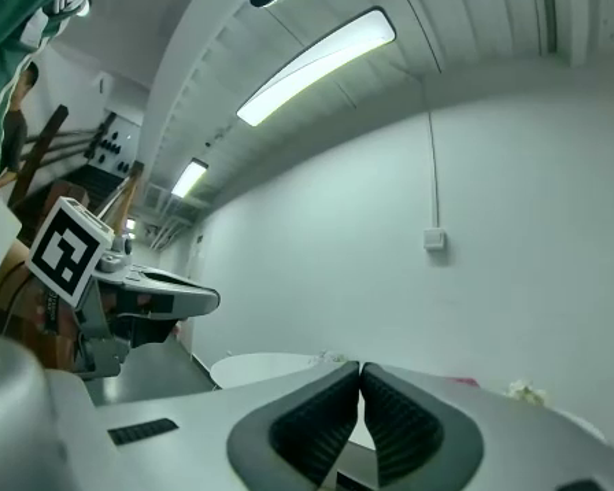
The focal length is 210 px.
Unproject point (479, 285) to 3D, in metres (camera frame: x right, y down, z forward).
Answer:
(0.642, 0.146, 0.594)

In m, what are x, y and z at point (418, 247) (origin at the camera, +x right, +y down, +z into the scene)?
(0.492, 0.002, 0.826)

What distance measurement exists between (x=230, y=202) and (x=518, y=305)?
300.8 centimetres

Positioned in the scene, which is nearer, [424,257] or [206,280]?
[424,257]

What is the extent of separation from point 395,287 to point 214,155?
269.3 centimetres

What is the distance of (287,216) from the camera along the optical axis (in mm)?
1666

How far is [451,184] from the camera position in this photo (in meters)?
0.786

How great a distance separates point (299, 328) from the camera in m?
1.229

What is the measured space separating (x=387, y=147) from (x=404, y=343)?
109.9 centimetres

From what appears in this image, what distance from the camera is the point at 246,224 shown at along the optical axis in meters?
2.195

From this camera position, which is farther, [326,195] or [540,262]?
[326,195]

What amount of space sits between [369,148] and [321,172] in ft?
1.333

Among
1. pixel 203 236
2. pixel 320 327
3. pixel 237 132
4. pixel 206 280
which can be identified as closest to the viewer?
pixel 320 327

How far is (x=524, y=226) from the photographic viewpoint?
51.3 centimetres

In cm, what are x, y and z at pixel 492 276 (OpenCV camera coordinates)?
(68.5, 10.5, 56.5)

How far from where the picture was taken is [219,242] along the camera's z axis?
2666 mm

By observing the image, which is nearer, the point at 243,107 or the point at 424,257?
the point at 424,257

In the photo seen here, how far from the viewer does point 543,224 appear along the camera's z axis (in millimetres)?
456

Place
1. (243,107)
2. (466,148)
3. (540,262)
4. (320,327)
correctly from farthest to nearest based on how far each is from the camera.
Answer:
(243,107)
(320,327)
(466,148)
(540,262)

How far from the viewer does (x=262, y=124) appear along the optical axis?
195.8 centimetres

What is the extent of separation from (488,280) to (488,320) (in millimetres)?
154

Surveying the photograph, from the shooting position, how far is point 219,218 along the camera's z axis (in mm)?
2939

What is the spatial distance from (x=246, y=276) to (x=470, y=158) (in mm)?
1873
